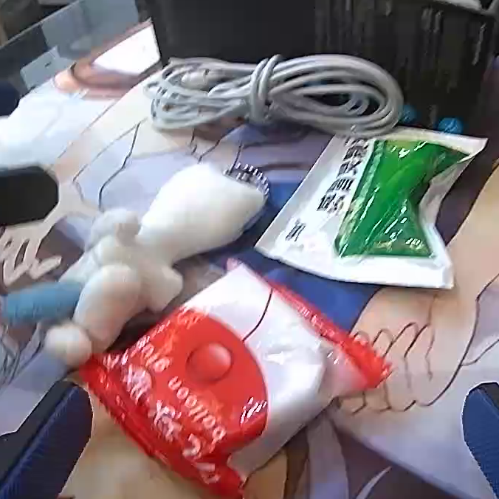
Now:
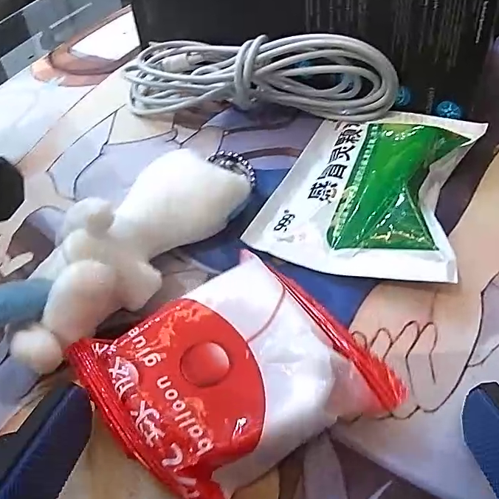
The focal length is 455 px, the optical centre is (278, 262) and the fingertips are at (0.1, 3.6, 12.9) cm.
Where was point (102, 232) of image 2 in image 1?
[129, 239]
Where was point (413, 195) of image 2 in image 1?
[414, 207]
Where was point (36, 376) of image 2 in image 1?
[67, 368]
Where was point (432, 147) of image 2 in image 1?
[433, 162]
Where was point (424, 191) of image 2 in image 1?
[425, 204]
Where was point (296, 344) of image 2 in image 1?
[286, 338]
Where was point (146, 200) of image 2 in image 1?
[167, 211]
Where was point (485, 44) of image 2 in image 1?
[483, 66]
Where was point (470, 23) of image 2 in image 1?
[468, 46]
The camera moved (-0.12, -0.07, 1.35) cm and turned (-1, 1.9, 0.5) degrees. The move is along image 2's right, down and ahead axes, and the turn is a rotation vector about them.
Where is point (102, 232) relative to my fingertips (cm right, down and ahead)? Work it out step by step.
Match in image 1: (129, 239)
Lens distortion: too large to triangulate
Depth by eye ≈ 12.0 cm
Right of the camera ≈ -4.9 cm
Down from the camera ≈ -0.8 cm
Offset = (right, down, depth) − fingertips = (-4.9, -0.8, 12.0) − (0.1, 3.6, 12.9) = (-5.0, -4.4, -0.9) cm
Between the fingers? no
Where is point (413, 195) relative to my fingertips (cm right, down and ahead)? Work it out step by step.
Match in image 1: (414, 207)
Lens distortion: small
Corrected for the turn = (414, 207) rotated by (1, -1.9, -0.5) degrees = (397, 198)
Disparity in x = 397 − 413 = -16 px
Pixels from centre = 397 − 278 = 119 px
Depth = (focal length × move right − pixels from centre × move ahead) / disparity = (455 × (-0.12) − 119 × 1.35) / (-16) = (-54.6 − 160.65) / (-16) = -215.25 / (-16) = 13.5 cm
Right of the camera ≈ 4.2 cm
Down from the camera ≈ -2.0 cm
Offset = (right, down, depth) − fingertips = (4.2, -2.0, 13.5) − (0.1, 3.6, 12.9) = (4.1, -5.6, 0.6) cm
Between the fingers? no
